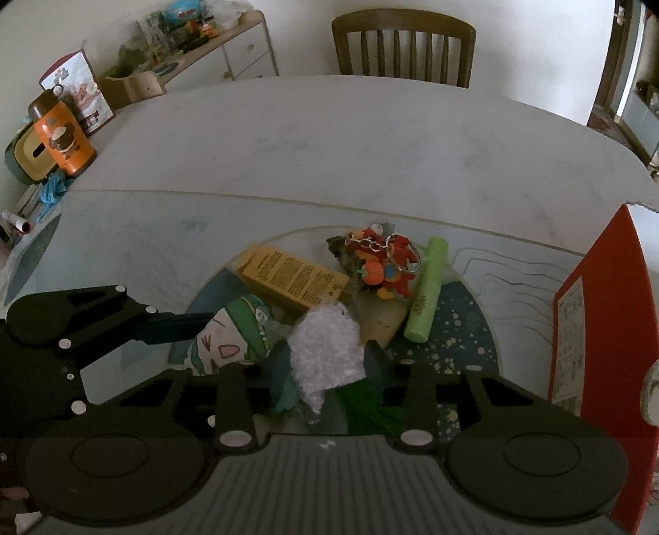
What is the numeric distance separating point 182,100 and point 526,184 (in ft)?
1.974

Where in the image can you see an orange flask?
[62, 140]

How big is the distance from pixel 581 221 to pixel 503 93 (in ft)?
3.155

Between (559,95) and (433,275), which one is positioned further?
(559,95)

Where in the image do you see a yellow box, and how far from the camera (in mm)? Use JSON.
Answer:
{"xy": [293, 280], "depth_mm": 199}

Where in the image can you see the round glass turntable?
(474, 321)

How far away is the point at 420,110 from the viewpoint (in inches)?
13.52

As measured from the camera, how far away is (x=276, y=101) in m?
0.405

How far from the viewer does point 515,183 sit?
26.0cm

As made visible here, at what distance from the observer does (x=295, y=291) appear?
0.195m

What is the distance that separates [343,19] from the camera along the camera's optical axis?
0.702 meters

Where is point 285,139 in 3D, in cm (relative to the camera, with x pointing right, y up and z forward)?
(-4.9, 16.1, 34.1)

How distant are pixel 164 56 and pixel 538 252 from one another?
1.092 m

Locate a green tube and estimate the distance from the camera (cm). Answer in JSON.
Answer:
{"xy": [426, 301], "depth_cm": 19.3}

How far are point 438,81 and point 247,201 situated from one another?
0.900 meters

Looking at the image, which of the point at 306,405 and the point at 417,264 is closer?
the point at 306,405

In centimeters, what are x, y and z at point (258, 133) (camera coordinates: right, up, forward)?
(-8.8, 18.0, 35.9)

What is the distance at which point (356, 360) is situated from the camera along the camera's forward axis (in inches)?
6.33

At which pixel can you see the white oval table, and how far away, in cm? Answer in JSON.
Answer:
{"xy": [350, 144], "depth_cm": 31.8}

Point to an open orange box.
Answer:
(601, 329)

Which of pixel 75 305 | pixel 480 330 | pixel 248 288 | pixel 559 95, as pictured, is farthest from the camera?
pixel 559 95

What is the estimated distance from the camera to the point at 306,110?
0.375 m

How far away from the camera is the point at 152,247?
0.924 ft
